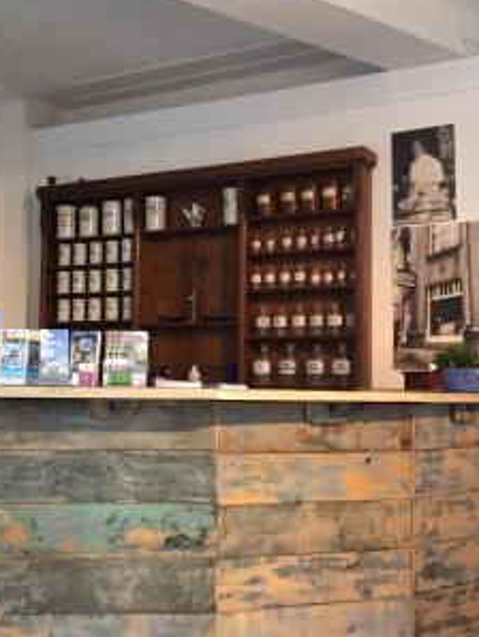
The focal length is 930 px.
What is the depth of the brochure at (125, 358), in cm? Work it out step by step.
Endpoints: (125, 330), (125, 386)
Actual span ~ 21.0 cm
Span in the image = 386 - 330 = 56 px
Distance from the camera = focal length * actual span / span in the image = 930 * 21.0 / 56 = 348.8 cm
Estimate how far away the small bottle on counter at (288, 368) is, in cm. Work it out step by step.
Endpoints: (288, 343), (288, 387)
Actual span ~ 29.2 cm
Span in the image = 387 - 343 = 44 px
Distance from the camera = focal length * actual span / span in the image = 930 * 29.2 / 44 = 617.2 cm
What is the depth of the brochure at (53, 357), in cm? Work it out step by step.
Endpoints: (53, 329), (53, 385)
Actual span ~ 20.8 cm
Span in the image = 385 - 329 = 56 px
Distance from the camera = focal length * actual span / span in the image = 930 * 20.8 / 56 = 345.4 cm
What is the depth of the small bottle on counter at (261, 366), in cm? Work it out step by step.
Endpoints: (261, 344), (261, 387)
Actual span ~ 29.1 cm
Span in the image = 387 - 344 = 43 px
Distance from the camera = focal length * actual span / span in the image = 930 * 29.1 / 43 = 629.4 cm
